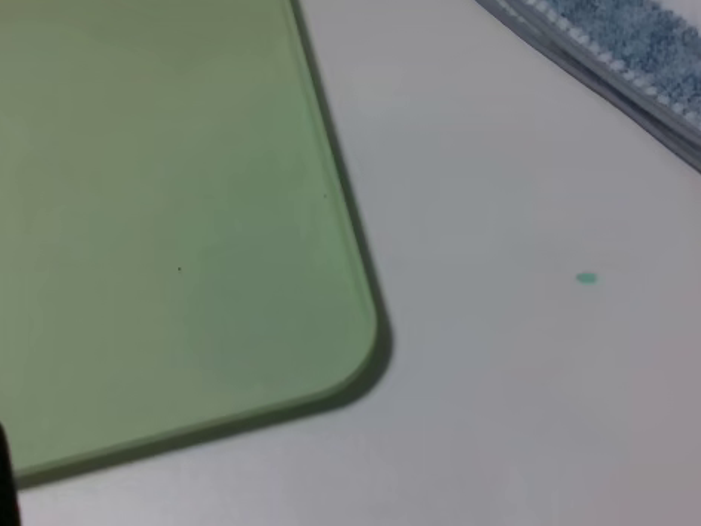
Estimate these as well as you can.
Input: Distance of the spot at pixel (471, 23) relative to the spot at pixel (490, 89)?
A. 1.4 inches
B. 1.9 inches
C. 1.0 inches
Output: B
Input: Camera-to-spot at pixel (186, 33) range?
A. 19.7 inches
B. 12.7 inches
C. 30.6 inches
Output: A
Input: nearer the camera? the spot at pixel (471, 23) or the spot at pixel (404, 468)
A. the spot at pixel (471, 23)
B. the spot at pixel (404, 468)
Output: B
